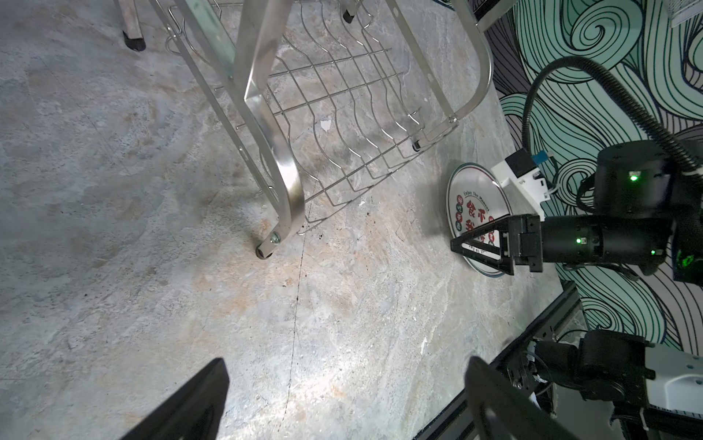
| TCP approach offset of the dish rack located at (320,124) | 30 centimetres. |
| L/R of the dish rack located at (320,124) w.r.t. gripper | Left. |
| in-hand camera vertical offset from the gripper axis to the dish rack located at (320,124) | Up by 5 centimetres. |
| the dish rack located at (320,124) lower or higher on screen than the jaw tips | Higher. |
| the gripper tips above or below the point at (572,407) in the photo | Above. |
